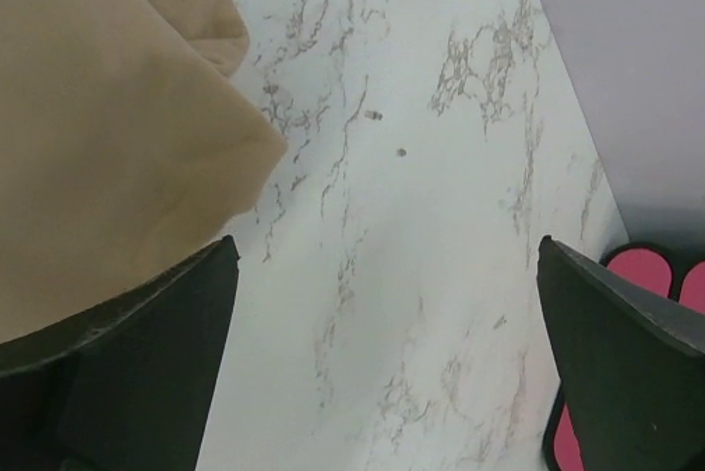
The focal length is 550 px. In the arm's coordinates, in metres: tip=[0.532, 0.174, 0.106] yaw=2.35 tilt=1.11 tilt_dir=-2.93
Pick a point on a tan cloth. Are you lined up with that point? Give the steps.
Tan cloth: pixel (105, 146)
Where the gripper would land if it went straight down: (219, 230)
Error right in the picture ≈ -0.051 m
Error up in the picture ≈ 0.029 m
Picture right, in the arm's axes = (cos(yaw), sin(yaw)) = (cos(2.35), sin(2.35)) = (-0.703, 0.711)
Picture up, in the arm's axes = (-sin(yaw), cos(yaw)) = (-0.711, -0.703)
Move = error right · picture right + error up · picture up = -0.051 · (-0.703, 0.711) + 0.029 · (-0.711, -0.703) = (0.015, -0.057) m
New position = tip + move = (0.532, 0.174) + (0.015, -0.057) = (0.547, 0.117) m
Length of the move = √(0.015² + (-0.057)²) = 0.059 m
Lined up (within 0.02 m)? 0.059 ≥ 0.02, so no
